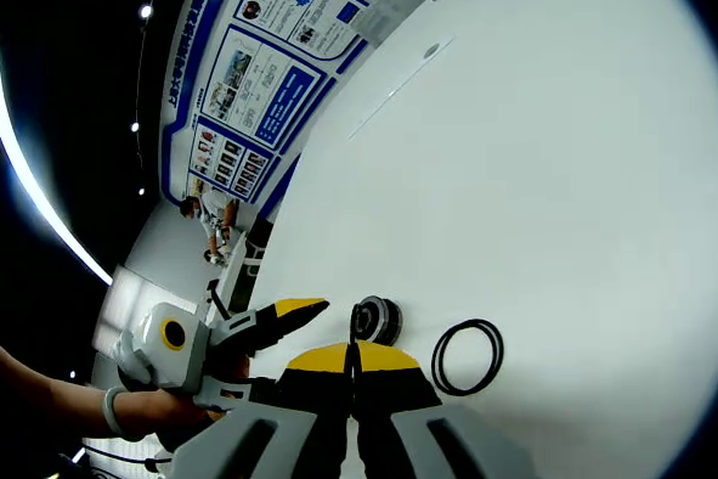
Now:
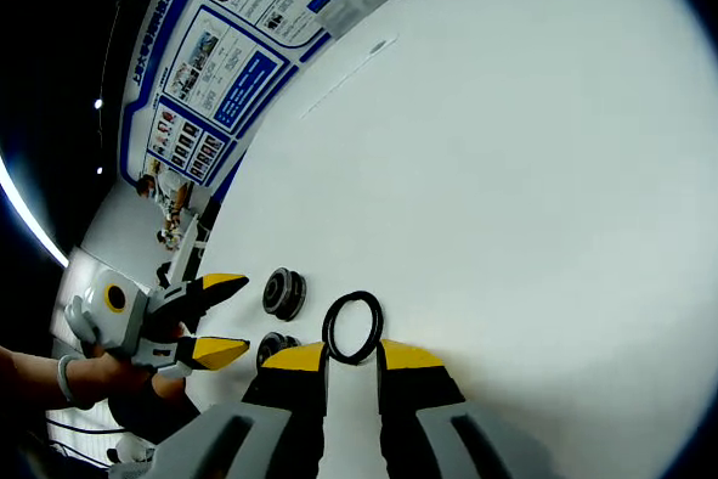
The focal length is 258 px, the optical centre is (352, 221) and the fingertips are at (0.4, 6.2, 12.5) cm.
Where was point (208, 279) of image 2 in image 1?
[281, 305]
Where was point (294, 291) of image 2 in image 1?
[391, 321]
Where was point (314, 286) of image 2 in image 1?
[411, 314]
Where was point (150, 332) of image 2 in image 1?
[213, 367]
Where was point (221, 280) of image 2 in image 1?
[297, 306]
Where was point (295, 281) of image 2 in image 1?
[391, 310]
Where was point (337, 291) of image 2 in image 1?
[443, 319]
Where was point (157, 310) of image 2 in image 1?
[221, 342]
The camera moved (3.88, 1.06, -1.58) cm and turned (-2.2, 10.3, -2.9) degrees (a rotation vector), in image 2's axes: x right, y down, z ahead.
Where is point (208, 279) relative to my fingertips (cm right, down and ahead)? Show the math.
Same point in image 1: (281, 305)
Lens distortion: too large to triangulate
Depth ≈ 22.6 cm
Right of the camera ≈ -14.5 cm
Down from the camera ≈ 5.8 cm
Offset = (right, down, depth) − fingertips = (-14.5, 5.8, 22.6) − (0.4, 6.2, 12.5) = (-14.9, -0.4, 10.1) cm
Is that point where the fingertips would close? no
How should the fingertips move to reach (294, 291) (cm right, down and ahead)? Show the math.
Same point in image 1: (391, 321)
Lens distortion: too large to triangulate
Depth ≈ 19.7 cm
Right of the camera ≈ -4.6 cm
Down from the camera ≈ 5.6 cm
Offset = (right, down, depth) − fingertips = (-4.6, 5.6, 19.7) − (0.4, 6.2, 12.5) = (-5.0, -0.6, 7.2) cm
Is that point where the fingertips would close? no
